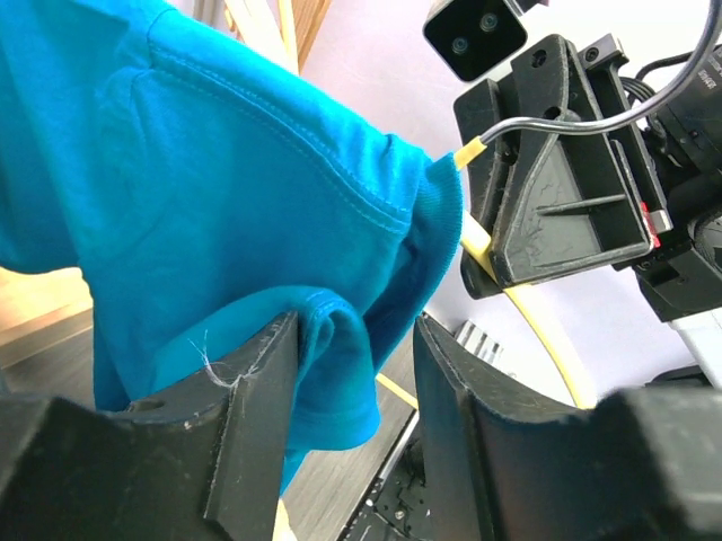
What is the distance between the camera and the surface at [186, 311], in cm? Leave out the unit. 18.0
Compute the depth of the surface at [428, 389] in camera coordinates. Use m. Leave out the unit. 0.116
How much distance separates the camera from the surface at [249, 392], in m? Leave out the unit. 0.084
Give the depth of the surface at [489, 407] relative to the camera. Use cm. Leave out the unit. 7.1
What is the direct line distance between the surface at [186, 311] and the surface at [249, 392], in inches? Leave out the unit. 4.3
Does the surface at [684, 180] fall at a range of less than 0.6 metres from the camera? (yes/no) yes
